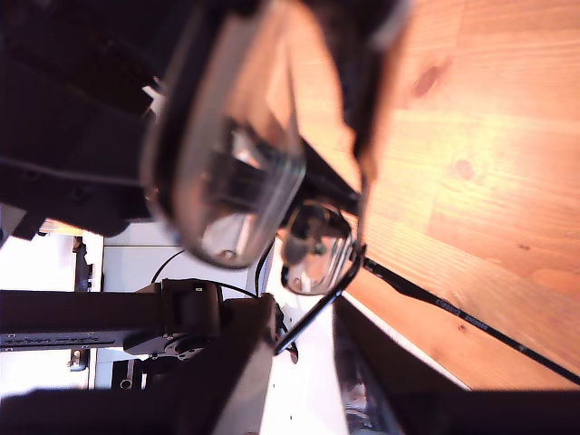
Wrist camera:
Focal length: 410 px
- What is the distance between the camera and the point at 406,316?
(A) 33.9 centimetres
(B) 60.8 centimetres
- A
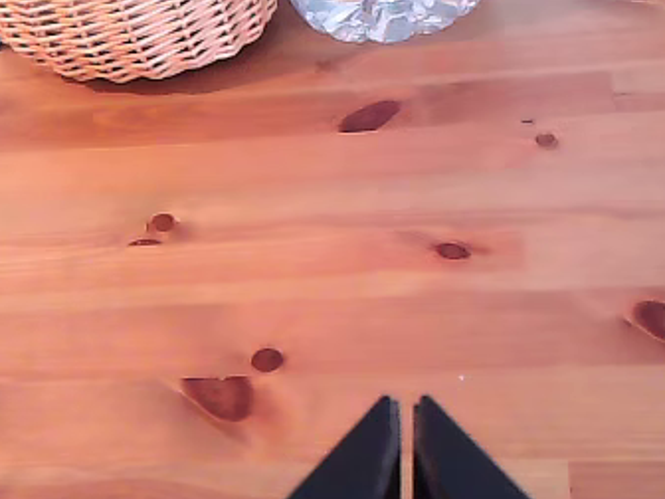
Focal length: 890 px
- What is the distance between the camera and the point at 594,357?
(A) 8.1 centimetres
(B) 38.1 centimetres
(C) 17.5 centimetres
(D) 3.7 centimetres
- B
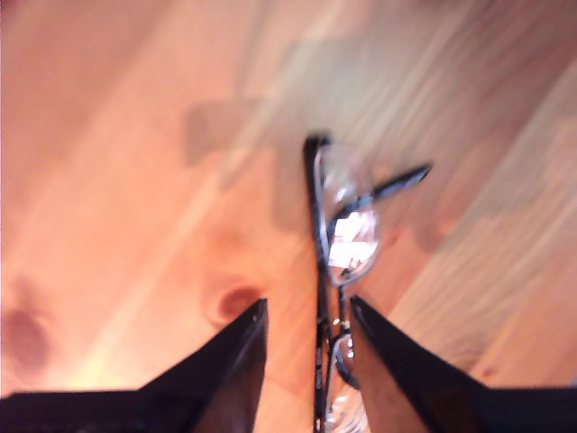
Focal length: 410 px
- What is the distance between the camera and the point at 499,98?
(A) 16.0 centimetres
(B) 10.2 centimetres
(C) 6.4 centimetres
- A
